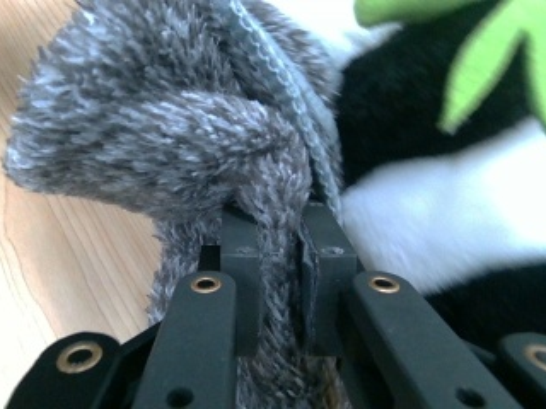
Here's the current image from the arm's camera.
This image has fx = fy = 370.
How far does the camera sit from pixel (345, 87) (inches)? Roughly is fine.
4
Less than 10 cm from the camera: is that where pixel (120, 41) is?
yep
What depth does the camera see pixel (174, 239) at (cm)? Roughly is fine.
11
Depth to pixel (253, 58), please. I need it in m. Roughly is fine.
0.09
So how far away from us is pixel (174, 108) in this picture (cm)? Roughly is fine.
8
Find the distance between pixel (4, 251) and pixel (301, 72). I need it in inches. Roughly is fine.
6
